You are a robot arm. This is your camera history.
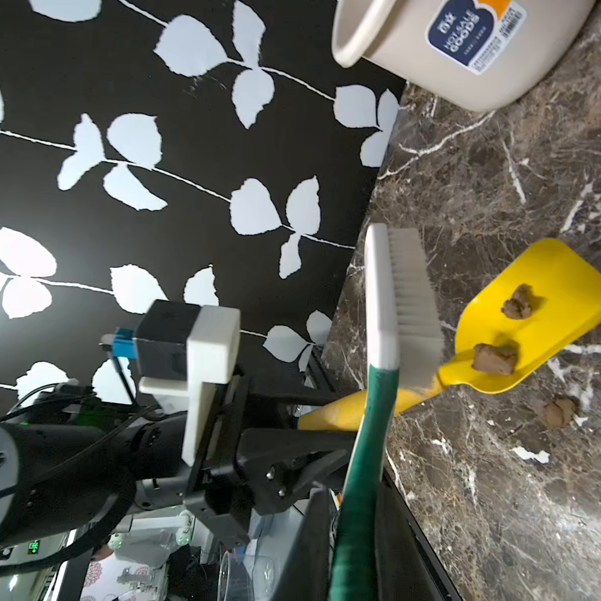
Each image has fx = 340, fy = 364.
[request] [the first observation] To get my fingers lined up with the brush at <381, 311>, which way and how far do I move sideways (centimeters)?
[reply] 1 cm right
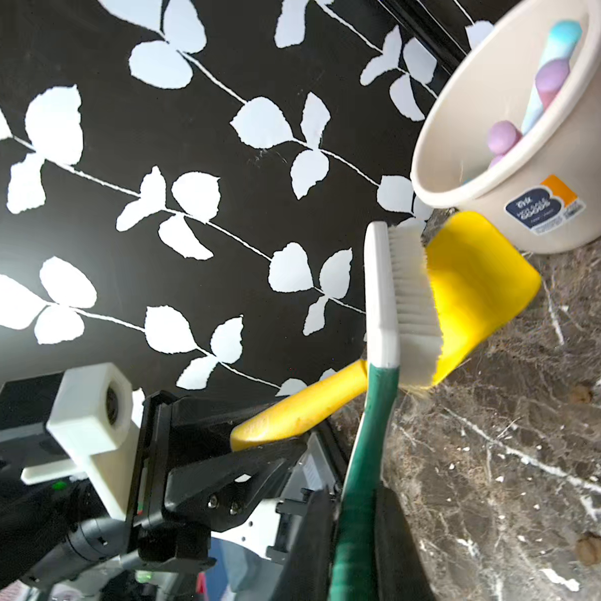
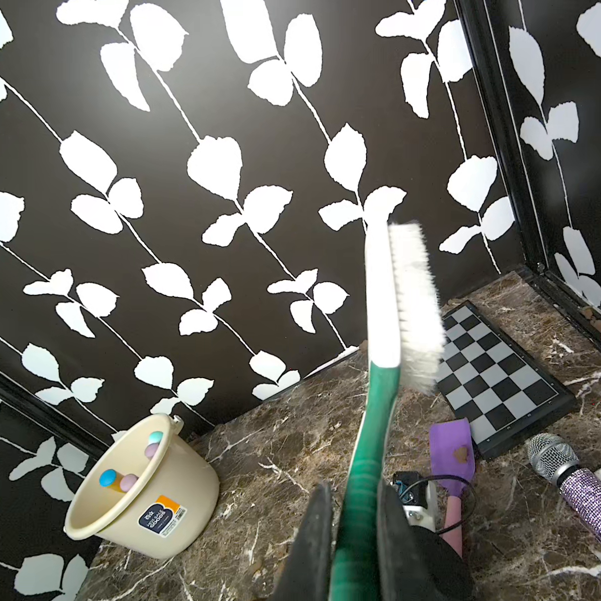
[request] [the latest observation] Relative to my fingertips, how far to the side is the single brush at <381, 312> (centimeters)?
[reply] 1 cm right
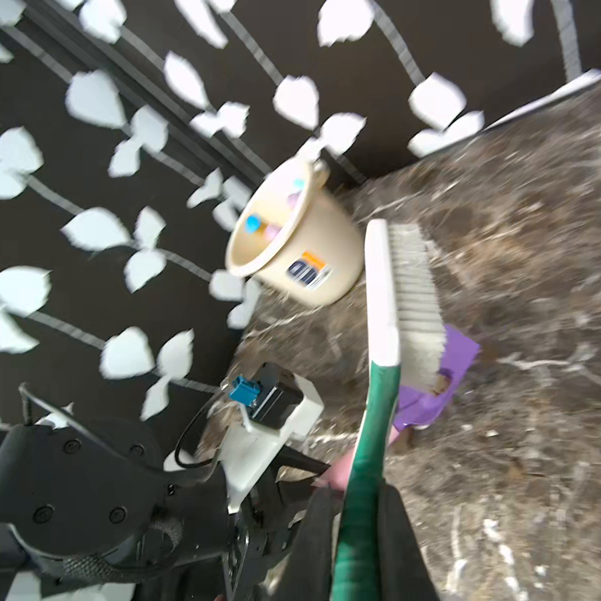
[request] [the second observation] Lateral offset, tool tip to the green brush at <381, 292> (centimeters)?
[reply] 1 cm right
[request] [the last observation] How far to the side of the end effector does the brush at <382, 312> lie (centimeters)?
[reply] 1 cm right
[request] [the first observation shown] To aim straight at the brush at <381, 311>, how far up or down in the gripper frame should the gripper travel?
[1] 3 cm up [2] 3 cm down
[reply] [1]
